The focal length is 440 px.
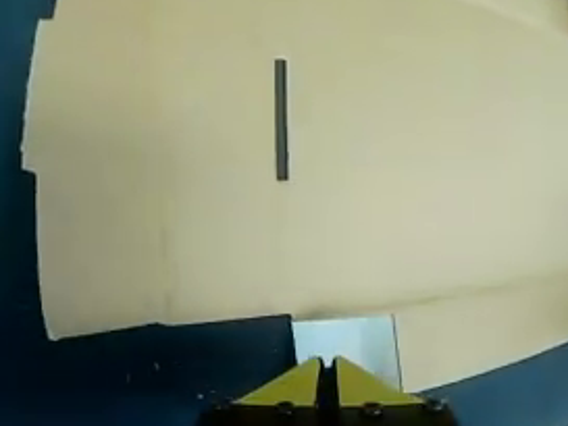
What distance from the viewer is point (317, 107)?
16.0 centimetres

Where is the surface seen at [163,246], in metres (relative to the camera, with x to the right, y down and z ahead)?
(-0.040, 0.011, 0.140)

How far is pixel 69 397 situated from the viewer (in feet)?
0.421

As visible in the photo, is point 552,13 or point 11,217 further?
point 552,13

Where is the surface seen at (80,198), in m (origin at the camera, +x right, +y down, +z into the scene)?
(-0.066, -0.005, 0.131)

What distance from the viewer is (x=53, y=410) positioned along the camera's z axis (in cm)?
12.6

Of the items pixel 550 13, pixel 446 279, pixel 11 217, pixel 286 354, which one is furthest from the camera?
pixel 550 13

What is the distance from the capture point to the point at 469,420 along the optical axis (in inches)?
7.13

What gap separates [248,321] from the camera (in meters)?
0.149

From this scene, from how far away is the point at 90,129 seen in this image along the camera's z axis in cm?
13.2

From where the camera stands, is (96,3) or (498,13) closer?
(96,3)

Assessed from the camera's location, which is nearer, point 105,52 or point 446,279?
point 105,52

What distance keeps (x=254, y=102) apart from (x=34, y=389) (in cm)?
12.8

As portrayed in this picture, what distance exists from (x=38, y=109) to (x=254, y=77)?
3.06 inches

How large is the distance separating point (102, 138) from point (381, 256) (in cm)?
11.1

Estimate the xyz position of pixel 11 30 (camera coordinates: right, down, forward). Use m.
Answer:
(-0.098, -0.063, 0.124)

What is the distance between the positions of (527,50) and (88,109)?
215 mm

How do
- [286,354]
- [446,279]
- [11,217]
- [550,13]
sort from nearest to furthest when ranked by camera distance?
1. [11,217]
2. [286,354]
3. [446,279]
4. [550,13]

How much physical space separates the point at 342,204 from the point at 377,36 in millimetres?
73

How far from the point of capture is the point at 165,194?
14.1 cm

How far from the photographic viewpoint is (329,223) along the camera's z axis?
0.526 feet

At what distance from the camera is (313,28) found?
161mm

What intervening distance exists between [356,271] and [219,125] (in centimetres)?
7.4
